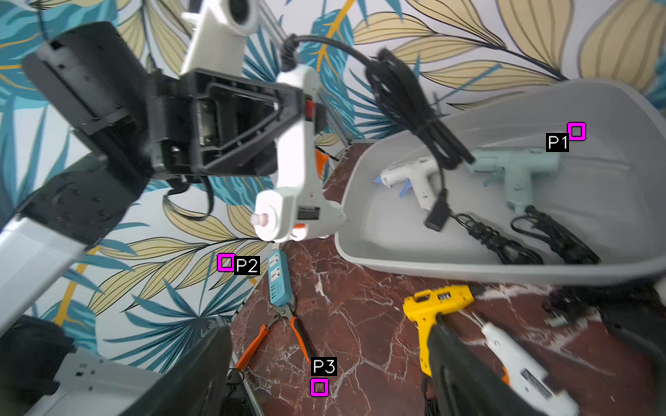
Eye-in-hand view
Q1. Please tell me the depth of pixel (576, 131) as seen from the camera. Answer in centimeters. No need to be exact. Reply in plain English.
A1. I'd say 41 cm.

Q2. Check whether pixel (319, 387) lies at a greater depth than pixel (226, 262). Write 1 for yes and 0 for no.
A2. 0

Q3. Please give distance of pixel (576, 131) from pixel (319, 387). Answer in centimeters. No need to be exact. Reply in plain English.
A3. I'd say 63 cm.

